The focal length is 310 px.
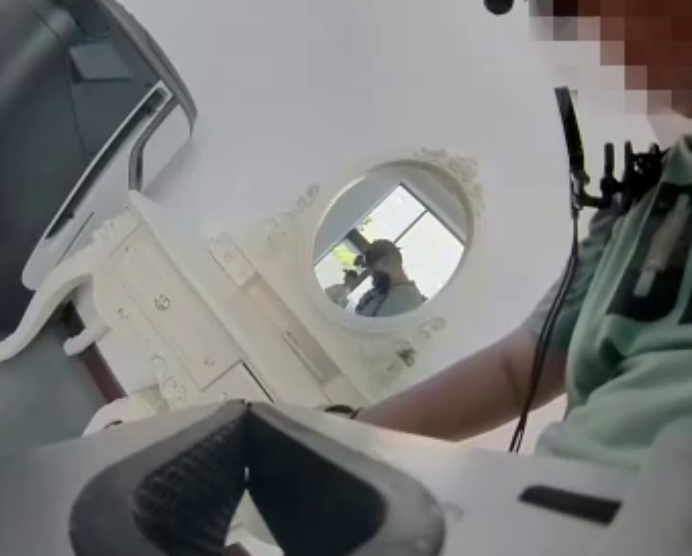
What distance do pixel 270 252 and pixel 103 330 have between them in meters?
0.75

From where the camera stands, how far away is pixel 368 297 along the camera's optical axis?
40.98 inches

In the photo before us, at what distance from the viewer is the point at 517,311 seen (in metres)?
1.03

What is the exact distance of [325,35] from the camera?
109.0 centimetres

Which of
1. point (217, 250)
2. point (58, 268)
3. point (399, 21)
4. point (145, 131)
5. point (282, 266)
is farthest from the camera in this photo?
point (399, 21)

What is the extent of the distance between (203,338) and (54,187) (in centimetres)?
55.5

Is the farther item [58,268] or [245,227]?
[245,227]

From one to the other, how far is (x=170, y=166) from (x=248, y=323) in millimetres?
785

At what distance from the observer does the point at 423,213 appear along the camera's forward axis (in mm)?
1070

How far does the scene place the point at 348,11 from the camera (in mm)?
1107

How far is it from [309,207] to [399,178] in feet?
1.09

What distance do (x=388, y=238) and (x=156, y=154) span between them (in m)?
0.81

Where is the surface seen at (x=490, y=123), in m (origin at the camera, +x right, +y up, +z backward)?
(0.559, 0.541, -1.078)

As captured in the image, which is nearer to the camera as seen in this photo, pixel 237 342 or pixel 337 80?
pixel 237 342

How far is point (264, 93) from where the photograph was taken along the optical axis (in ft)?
3.47

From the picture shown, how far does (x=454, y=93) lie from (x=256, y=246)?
935 millimetres

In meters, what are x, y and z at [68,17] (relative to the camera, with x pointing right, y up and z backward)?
(-0.480, 0.504, -0.298)

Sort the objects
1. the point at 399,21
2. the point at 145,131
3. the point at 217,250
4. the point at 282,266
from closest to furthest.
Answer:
the point at 145,131 → the point at 217,250 → the point at 282,266 → the point at 399,21

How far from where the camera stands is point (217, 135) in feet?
3.42

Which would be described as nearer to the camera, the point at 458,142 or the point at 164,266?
the point at 164,266

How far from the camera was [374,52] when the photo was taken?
3.567 feet

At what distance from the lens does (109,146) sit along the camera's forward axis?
1.927 ft

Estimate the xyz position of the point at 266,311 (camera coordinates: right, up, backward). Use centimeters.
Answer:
(-23.9, -10.7, -92.6)
